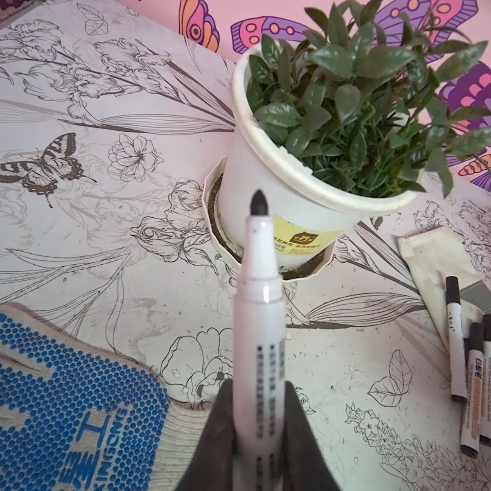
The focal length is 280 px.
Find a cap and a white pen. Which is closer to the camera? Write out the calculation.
Cap: at (453, 285), depth ≈ 34.9 cm
White pen: at (259, 304), depth ≈ 6.4 cm
Compare the depths: 6.4 < 34.9
Answer: white pen
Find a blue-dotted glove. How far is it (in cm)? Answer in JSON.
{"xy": [68, 426], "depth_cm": 18.7}
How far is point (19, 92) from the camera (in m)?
0.297
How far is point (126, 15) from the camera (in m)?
0.417
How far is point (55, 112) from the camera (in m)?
0.301
